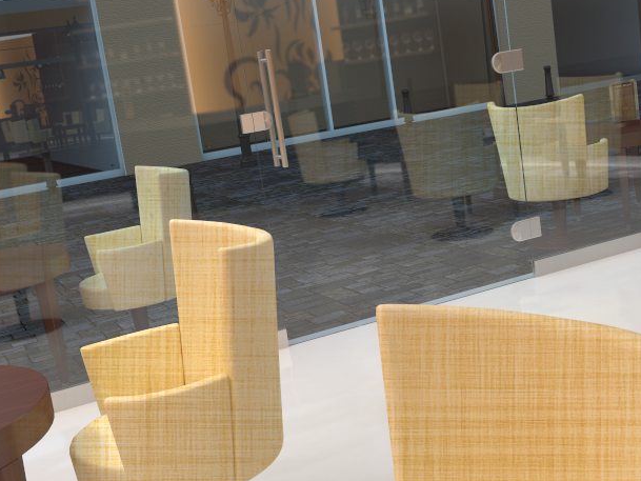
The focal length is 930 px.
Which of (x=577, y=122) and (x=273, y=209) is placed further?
(x=577, y=122)

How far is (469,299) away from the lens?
5359mm

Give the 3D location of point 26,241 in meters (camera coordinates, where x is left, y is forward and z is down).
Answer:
(1.36, 4.35, 0.00)

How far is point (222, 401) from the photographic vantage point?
250cm

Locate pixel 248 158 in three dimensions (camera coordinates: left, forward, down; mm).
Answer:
(365, 4765, -420)

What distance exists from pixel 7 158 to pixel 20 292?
0.62 metres

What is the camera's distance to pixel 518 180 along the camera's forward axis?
5495mm

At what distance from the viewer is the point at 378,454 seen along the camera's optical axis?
137 inches

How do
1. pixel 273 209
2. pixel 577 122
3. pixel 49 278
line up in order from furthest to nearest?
1. pixel 577 122
2. pixel 273 209
3. pixel 49 278

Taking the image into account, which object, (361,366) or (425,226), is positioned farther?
(425,226)

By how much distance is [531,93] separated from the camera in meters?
5.46

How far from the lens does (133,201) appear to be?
4.54m

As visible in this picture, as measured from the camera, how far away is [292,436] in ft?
12.4

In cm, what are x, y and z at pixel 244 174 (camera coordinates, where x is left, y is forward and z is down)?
(39, 477, -34)

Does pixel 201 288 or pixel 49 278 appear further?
pixel 49 278

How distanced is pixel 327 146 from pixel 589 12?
1.92m

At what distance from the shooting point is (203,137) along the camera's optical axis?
4.65 m

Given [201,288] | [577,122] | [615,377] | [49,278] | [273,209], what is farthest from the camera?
[577,122]

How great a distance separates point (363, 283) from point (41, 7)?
7.14ft

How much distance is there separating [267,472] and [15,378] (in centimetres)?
111

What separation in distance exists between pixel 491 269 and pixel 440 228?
1.43 feet

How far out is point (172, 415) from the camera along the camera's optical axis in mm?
2442

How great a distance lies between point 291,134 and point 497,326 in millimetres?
3363
